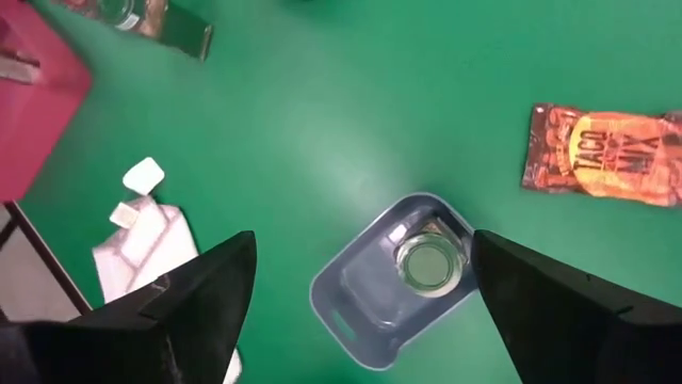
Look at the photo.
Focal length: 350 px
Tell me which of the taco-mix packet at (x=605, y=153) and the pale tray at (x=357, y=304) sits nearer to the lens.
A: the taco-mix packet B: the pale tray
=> A: the taco-mix packet
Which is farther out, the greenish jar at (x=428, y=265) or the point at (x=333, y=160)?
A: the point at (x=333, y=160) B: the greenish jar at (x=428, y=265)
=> A: the point at (x=333, y=160)
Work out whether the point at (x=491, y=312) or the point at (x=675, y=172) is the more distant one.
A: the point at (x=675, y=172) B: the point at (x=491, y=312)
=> A: the point at (x=675, y=172)
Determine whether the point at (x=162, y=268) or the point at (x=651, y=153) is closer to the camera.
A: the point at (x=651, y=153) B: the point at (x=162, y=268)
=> A: the point at (x=651, y=153)
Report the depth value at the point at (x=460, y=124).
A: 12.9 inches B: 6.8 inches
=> A: 12.9 inches
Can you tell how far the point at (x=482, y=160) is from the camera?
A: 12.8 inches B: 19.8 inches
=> A: 12.8 inches
